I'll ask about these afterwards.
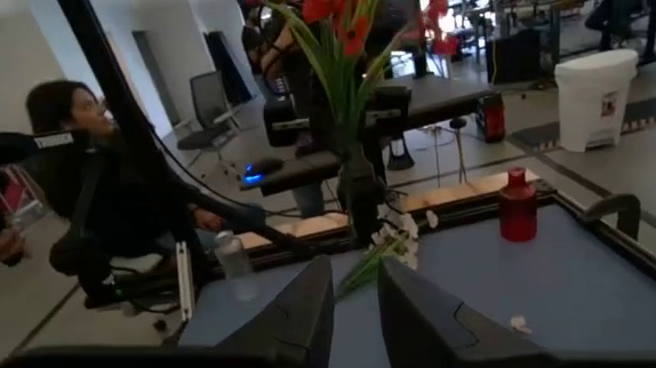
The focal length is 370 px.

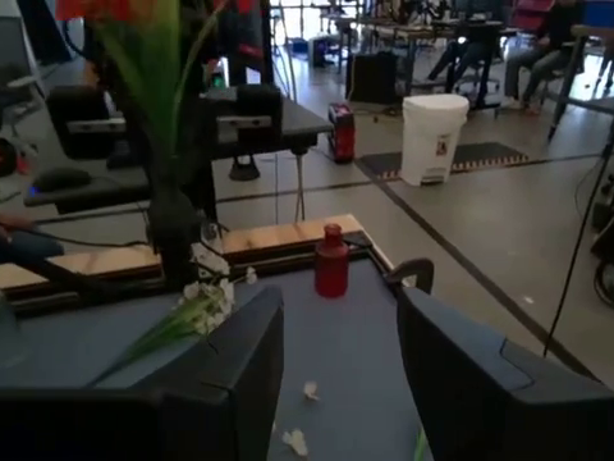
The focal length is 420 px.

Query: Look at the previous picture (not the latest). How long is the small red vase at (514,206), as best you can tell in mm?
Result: It's about 130 mm long.
